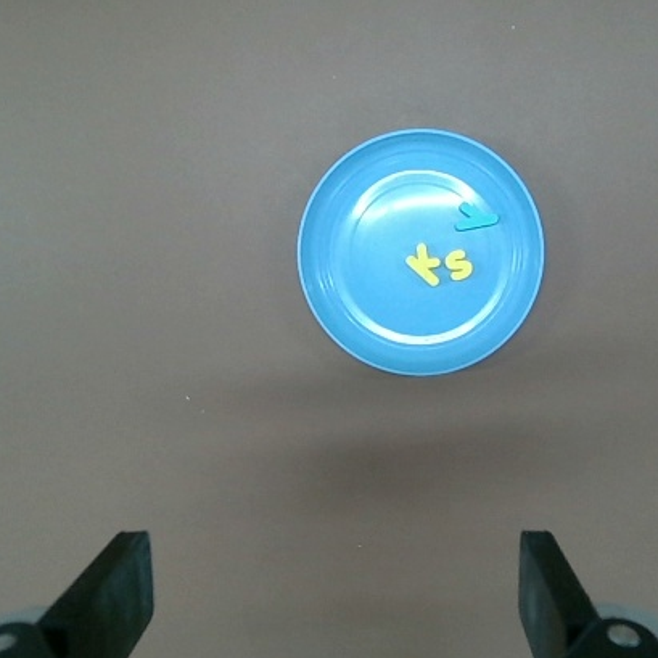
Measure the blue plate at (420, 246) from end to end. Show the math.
Actual size ≈ 19.7 cm
Edge pixels: (334, 339), (508, 165)
Size in pixels = √((508 - 334)² + (339 - 165)²) = 246 px
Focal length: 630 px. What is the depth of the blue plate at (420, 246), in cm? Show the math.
Distance from the camera = focal length · actual size / size in pixels = 630 · 19.7 / 246 = 50.5 cm
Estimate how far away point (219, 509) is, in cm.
55.8
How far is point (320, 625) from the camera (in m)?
0.56
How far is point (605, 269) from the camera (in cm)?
51.7
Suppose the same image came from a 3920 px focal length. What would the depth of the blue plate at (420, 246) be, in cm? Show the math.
Distance from the camera = focal length · actual size / size in pixels = 3920 · 19.7 / 246 = 313.9 cm
